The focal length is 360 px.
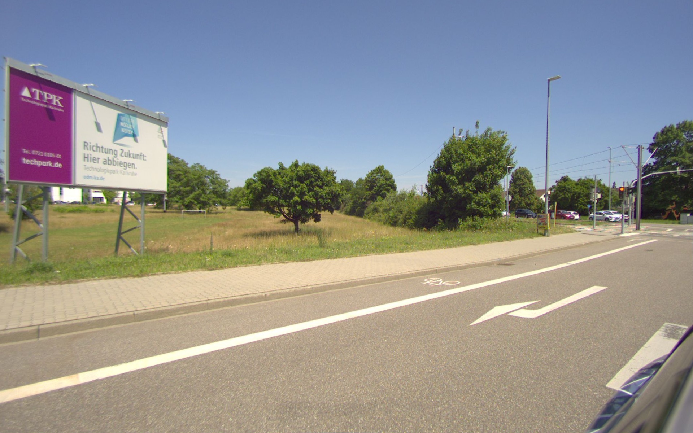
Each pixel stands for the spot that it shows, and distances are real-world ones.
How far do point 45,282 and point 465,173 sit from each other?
114ft

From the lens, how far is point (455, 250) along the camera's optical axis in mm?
13157

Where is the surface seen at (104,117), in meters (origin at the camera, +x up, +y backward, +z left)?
(4.01, -15.78, 10.44)

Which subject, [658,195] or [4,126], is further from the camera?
[658,195]

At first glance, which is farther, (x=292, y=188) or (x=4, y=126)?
(x=292, y=188)

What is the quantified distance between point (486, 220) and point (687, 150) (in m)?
69.6

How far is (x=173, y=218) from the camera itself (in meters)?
79.8

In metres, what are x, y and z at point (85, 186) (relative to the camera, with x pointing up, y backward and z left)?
(1.04, -14.93, 10.67)

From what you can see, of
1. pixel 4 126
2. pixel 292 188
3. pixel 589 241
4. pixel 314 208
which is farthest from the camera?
pixel 314 208

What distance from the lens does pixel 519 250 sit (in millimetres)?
13510

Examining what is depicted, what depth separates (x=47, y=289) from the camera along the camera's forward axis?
5.89m

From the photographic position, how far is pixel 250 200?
32.3 metres

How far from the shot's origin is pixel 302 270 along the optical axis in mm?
8294

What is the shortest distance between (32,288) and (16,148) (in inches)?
367

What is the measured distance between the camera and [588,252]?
13.8m

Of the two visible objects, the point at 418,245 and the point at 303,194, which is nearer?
the point at 418,245

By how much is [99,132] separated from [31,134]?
289 cm

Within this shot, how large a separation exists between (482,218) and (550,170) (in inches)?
550

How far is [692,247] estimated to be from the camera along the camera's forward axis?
15624 millimetres

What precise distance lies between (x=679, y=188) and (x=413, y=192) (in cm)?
5692

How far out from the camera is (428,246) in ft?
44.7

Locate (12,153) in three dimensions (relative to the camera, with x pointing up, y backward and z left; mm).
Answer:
(1904, -12133, 11155)

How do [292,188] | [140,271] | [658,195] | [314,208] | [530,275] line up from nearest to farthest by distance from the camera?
1. [140,271]
2. [530,275]
3. [292,188]
4. [314,208]
5. [658,195]
